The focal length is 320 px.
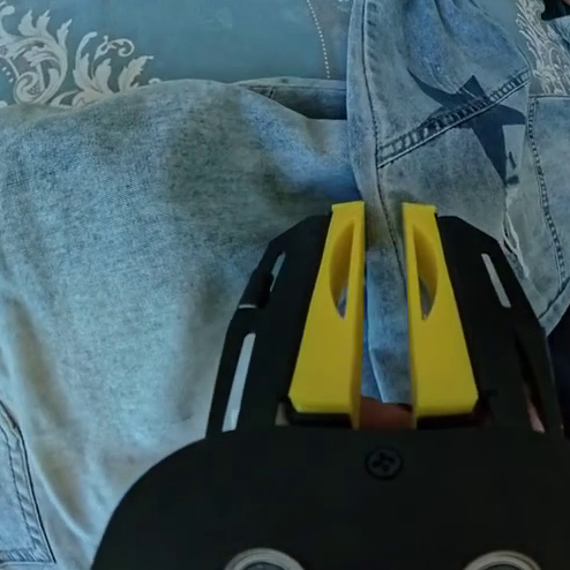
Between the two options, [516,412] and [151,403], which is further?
[151,403]

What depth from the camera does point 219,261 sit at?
0.182 meters

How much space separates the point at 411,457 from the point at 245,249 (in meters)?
0.153

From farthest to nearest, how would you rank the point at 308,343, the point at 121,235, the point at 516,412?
the point at 121,235
the point at 308,343
the point at 516,412

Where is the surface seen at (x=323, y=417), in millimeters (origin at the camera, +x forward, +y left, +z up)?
(69, -7, -29)

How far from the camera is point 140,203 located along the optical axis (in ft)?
0.529

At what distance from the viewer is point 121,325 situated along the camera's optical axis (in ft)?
0.538

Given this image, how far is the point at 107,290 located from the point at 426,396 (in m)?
0.154

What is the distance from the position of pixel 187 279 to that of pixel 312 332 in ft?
0.358

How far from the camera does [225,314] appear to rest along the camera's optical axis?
7.42 inches

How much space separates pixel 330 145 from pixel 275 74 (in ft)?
0.313

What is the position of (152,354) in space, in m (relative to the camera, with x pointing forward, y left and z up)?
(0.171, 0.071, -0.038)

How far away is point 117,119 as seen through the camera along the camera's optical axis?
15.8cm

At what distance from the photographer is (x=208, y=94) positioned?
179 mm

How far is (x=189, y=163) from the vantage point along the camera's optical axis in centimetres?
17.3

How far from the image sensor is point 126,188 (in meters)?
0.159

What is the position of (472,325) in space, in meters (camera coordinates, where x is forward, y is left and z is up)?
(0.071, -0.045, -0.012)

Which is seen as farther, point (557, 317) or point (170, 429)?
point (557, 317)

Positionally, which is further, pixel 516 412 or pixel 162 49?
pixel 162 49

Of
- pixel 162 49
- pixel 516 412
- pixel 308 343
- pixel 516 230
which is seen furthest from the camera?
pixel 516 230

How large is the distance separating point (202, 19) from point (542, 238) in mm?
426

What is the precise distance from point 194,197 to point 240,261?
0.142ft

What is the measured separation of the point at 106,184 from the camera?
15.5 cm
